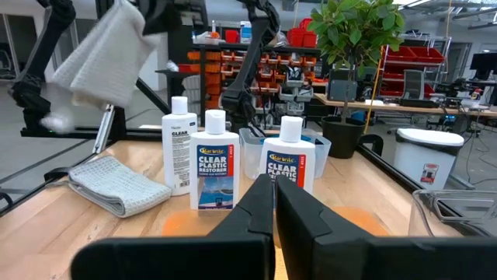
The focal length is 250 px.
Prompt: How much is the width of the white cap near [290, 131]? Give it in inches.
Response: About 1.0 in across.

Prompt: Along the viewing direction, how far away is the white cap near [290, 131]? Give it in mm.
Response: Approximately 308 mm.

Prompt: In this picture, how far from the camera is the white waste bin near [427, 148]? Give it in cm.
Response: Roughly 188.2 cm from the viewpoint.

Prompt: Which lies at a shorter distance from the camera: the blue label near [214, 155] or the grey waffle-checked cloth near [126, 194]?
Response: The blue label.

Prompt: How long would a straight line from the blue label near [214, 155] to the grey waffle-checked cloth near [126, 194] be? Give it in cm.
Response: Roughly 18.6 cm.

